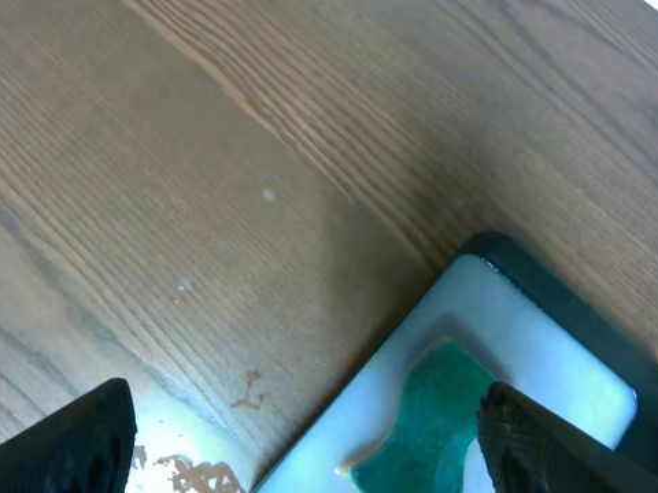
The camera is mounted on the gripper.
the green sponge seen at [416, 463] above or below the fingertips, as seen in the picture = below
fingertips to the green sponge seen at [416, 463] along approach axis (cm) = 11.7
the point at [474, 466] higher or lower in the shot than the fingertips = lower
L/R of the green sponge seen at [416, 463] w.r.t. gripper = right
